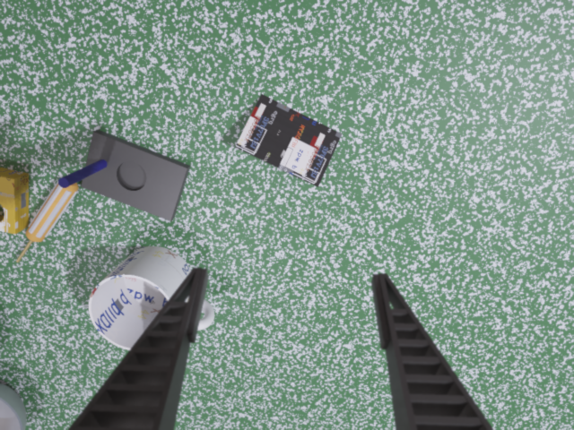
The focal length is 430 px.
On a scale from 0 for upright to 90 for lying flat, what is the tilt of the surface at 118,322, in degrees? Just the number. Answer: 2
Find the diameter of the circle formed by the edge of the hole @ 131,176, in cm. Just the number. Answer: 2.9
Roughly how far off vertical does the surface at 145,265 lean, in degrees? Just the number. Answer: 2
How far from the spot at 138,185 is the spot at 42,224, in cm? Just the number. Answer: 10.3
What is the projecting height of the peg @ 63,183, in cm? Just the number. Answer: 6.6
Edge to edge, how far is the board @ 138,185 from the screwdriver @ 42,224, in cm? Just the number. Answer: 0.4
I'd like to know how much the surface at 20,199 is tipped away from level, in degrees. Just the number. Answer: 90
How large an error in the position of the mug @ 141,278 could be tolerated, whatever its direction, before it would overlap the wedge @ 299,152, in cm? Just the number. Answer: 13.4
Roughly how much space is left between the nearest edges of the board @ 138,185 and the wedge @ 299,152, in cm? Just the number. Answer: 5.4
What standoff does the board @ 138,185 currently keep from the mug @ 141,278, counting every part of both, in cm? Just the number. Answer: 3.4
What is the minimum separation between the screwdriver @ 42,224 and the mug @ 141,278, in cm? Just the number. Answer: 7.5
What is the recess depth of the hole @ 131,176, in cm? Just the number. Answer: 0.6
